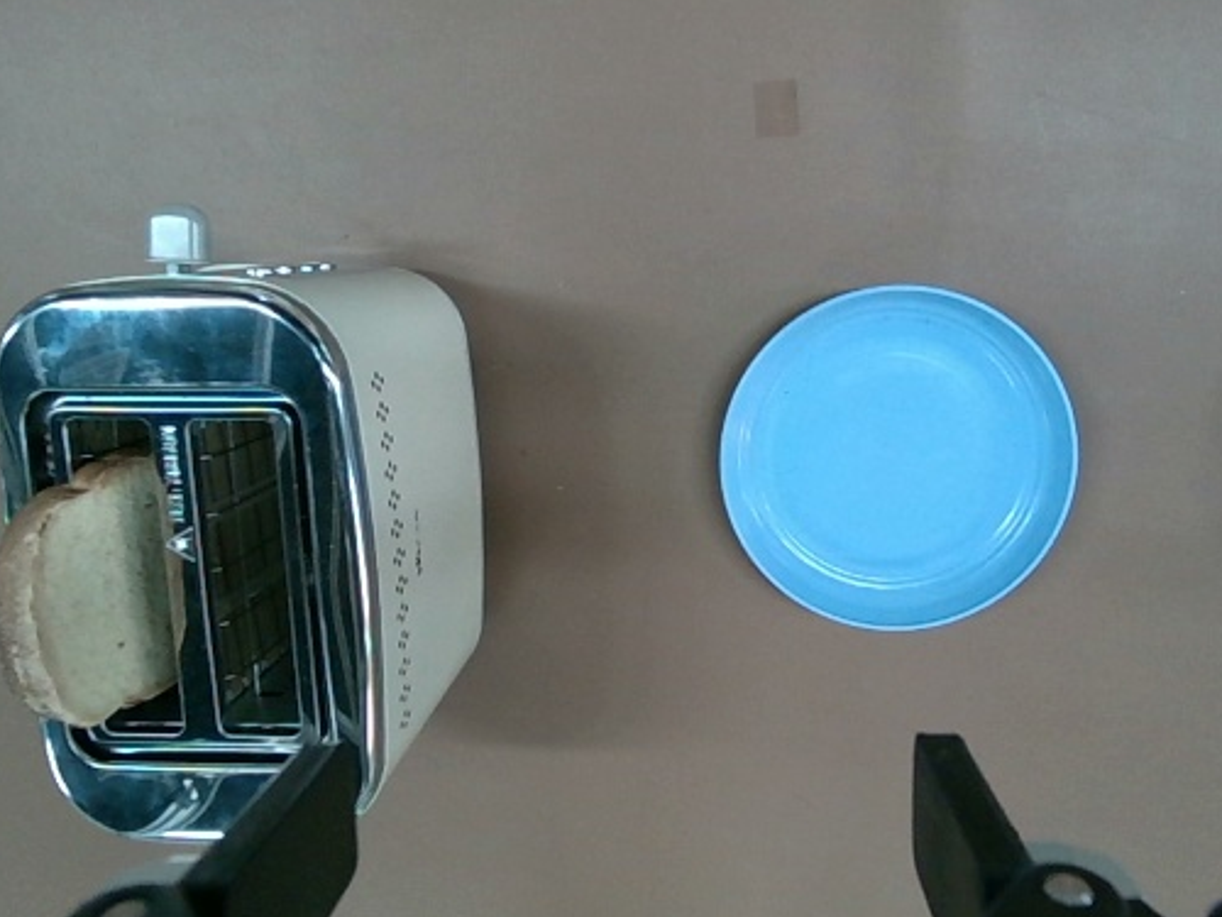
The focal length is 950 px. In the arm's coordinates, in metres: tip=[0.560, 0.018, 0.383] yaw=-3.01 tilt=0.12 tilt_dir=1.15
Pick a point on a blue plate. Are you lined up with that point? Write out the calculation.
Blue plate: at (900, 429)
Where the gripper would land: (724, 380)
Gap right in the picture ≈ 0.100 m
Gap up in the picture ≈ -0.028 m
Picture right, in the arm's axes = (cos(yaw), sin(yaw)) = (cos(-3.01), sin(-3.01)) = (-0.991, -0.131)
Picture up, in the arm's axes = (-sin(yaw), cos(yaw)) = (0.131, -0.991)
Move = gap right × picture right + gap up × picture up = 0.100 × (-0.991, -0.131) + (-0.028) × (0.131, -0.991) = (-0.103, 0.015) m
New position = tip + move = (0.560, 0.018) + (-0.103, 0.015) = (0.457, 0.033) m
Distance to move = √((-0.103)² + 0.015²) = 0.104 m
Lined up (within 0.02 m)? 0.104 ≥ 0.02, so no
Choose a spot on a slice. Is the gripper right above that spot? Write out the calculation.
Slice: at (86, 575)
Where the gripper would land: (724, 380)
Gap right in the picture ≈ -0.247 m
Gap up in the picture ≈ -0.042 m
Picture right, in the arm's axes = (cos(yaw), sin(yaw)) = (cos(-3.01), sin(-3.01)) = (-0.991, -0.131)
Picture up, in the arm's axes = (-sin(yaw), cos(yaw)) = (0.131, -0.991)
Move = gap right × picture right + gap up × picture up = -0.247 × (-0.991, -0.131) + (-0.042) × (0.131, -0.991) = (0.239, 0.074) m
New position = tip + move = (0.560, 0.018) + (0.239, 0.074) = (0.799, 0.092) m
Distance to move = √(0.239² + 0.074²) = 0.250 m
Lined up (within 0.02 m)? 0.250 ≥ 0.02, so no
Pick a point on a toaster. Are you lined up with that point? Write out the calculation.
Toaster: at (296, 397)
Where the gripper would land: (724, 380)
Gap right in the picture ≈ -0.162 m
Gap up in the picture ≈ 0.026 m
Picture right, in the arm's axes = (cos(yaw), sin(yaw)) = (cos(-3.01), sin(-3.01)) = (-0.991, -0.131)
Picture up, in the arm's axes = (-sin(yaw), cos(yaw)) = (0.131, -0.991)
Move = gap right × picture right + gap up × picture up = -0.162 × (-0.991, -0.131) + 0.026 × (0.131, -0.991) = (0.164, -0.005) m
New position = tip + move = (0.560, 0.018) + (0.164, -0.005) = (0.724, 0.013) m
Distance to move = √(0.164² + (-0.005)²) = 0.164 m
Lined up (within 0.02 m)? 0.164 ≥ 0.02, so no
